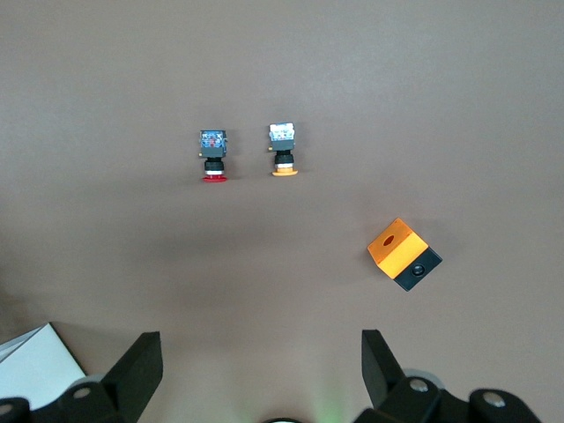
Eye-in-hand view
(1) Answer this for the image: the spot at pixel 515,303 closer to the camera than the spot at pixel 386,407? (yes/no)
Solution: No.
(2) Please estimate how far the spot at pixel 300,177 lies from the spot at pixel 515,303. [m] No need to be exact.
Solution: 0.44 metres.
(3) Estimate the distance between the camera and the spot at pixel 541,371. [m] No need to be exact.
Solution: 0.63 metres.
